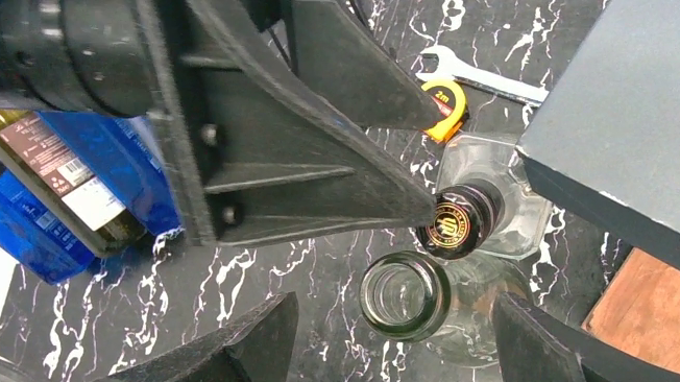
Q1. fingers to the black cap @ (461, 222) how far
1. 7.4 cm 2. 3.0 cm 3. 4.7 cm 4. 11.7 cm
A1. 3.

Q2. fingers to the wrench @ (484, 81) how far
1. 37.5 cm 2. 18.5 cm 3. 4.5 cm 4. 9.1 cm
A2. 1.

